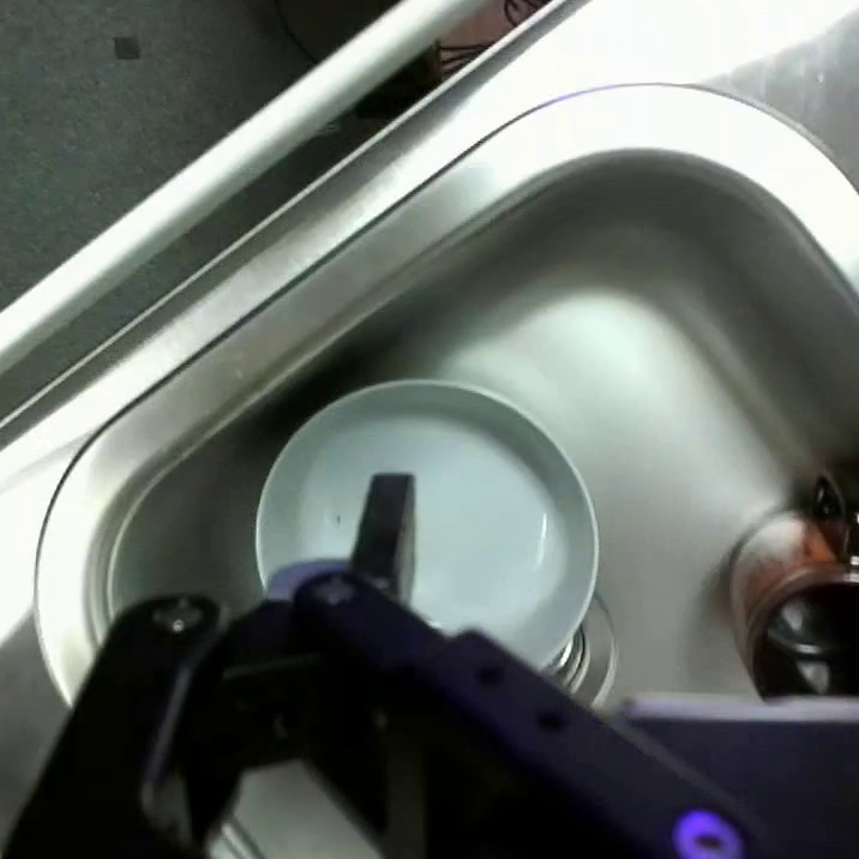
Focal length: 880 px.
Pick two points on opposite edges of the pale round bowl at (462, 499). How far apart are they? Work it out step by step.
True size ~ 17.3 cm
Edges: (276, 458), (597, 554)
Apparent size = sqrt((597 - 276)**2 + (554 - 458)**2) = 335 px
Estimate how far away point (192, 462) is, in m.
0.398
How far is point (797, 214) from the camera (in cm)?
33.7
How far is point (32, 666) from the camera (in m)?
0.404
